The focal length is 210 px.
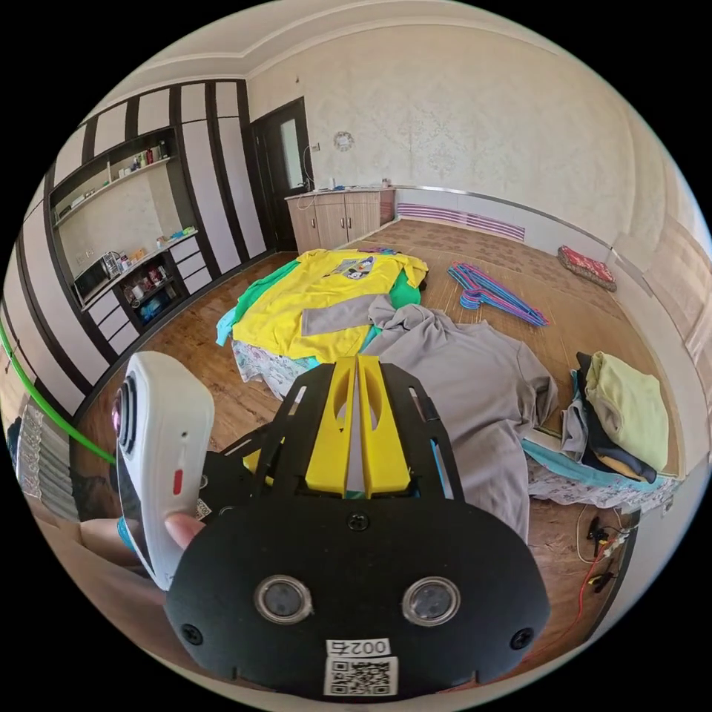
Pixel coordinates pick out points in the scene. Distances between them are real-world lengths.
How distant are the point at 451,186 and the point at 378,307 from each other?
2.074m

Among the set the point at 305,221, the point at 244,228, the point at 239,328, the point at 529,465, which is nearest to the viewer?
the point at 529,465

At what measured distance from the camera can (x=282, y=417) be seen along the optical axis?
7.8cm

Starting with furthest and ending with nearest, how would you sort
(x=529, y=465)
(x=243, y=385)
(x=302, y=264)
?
(x=243, y=385) > (x=302, y=264) > (x=529, y=465)

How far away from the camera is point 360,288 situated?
70.9 centimetres

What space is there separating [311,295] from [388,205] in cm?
185.0

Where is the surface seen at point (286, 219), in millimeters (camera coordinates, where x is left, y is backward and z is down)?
(1136, -2754, -2221)

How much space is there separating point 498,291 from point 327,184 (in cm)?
256.1

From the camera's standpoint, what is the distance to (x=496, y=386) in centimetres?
43.4

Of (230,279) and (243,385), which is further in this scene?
(230,279)

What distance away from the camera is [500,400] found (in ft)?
1.320

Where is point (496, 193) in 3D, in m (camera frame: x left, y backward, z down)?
(-1.355, -1.366, -1.623)

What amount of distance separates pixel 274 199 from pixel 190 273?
5.661 ft

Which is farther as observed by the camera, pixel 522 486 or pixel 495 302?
pixel 495 302

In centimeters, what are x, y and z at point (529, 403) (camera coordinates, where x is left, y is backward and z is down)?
(-40.0, -37.9, 10.3)

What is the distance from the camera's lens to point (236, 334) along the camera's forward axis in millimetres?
704

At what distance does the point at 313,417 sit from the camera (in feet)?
0.262

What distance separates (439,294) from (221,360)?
1.613 metres

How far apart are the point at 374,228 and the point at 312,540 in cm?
230.2

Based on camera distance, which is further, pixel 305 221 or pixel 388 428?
pixel 305 221

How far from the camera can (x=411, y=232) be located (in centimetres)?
156.5

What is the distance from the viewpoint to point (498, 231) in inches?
62.48

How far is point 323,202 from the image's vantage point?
187.8cm
